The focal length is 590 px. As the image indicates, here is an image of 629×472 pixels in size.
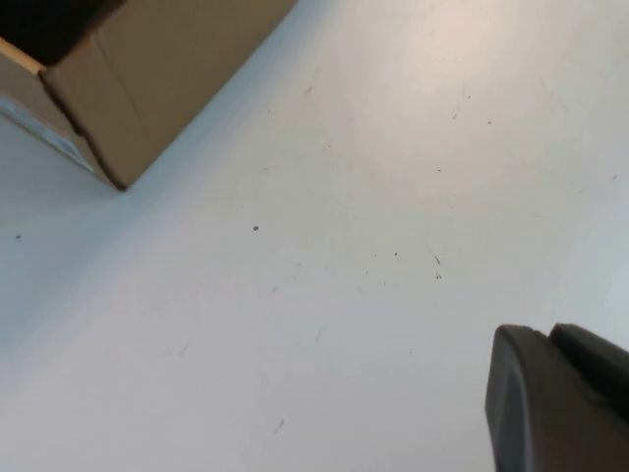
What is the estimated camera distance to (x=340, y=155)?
0.421 metres

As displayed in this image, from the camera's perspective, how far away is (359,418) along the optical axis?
1.157ft

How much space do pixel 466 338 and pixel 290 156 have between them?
0.172 meters

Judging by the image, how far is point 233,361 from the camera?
1.213ft

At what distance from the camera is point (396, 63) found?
448mm

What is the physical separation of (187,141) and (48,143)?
0.312ft

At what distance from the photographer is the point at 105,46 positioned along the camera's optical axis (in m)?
0.324

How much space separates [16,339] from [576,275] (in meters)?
0.357

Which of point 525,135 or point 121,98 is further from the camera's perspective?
point 525,135

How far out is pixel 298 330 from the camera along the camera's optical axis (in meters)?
0.375

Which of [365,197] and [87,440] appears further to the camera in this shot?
[365,197]

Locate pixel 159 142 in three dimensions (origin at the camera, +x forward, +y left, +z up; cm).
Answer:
(41.9, 10.6, 7.5)

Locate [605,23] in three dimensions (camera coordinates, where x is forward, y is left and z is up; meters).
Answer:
(0.453, -0.222, 0.171)

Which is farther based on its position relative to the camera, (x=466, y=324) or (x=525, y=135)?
(x=525, y=135)

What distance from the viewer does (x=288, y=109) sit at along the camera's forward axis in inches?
17.23

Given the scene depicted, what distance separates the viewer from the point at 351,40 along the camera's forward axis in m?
0.457

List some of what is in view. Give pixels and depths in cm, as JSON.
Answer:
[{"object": "box", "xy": [148, 80], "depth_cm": 37.1}]

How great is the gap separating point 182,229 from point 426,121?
0.617ft
